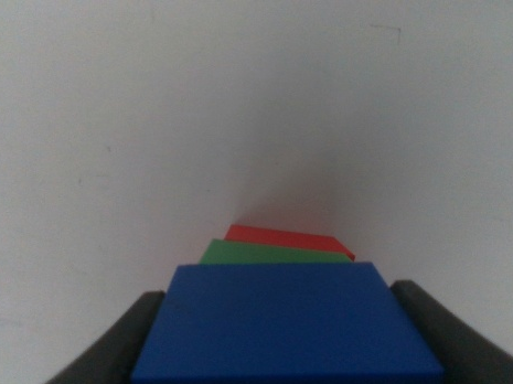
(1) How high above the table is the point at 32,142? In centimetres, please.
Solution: 0.0 cm
